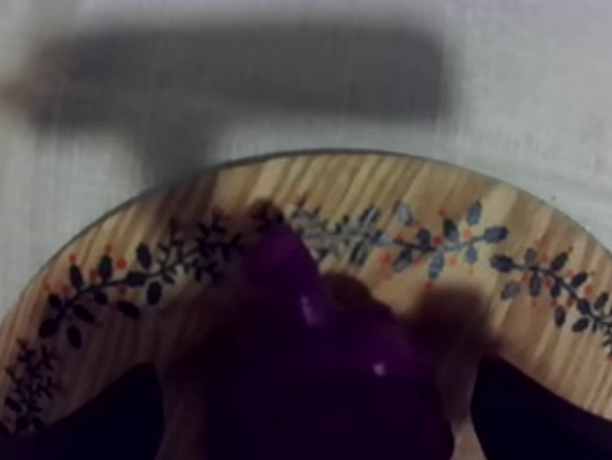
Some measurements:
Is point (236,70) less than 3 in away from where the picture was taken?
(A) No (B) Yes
A
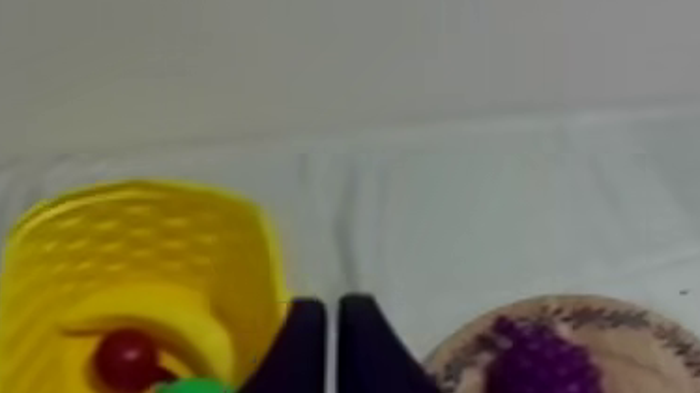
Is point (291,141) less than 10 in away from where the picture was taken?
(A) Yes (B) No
B
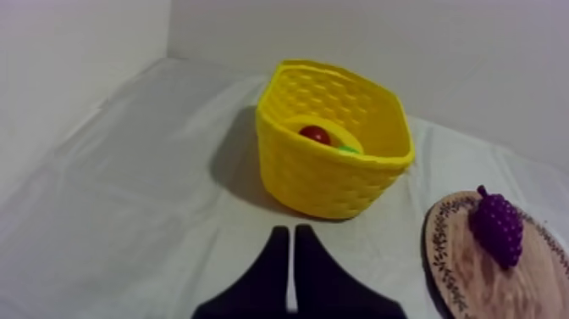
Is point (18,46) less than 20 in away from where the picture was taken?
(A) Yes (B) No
A
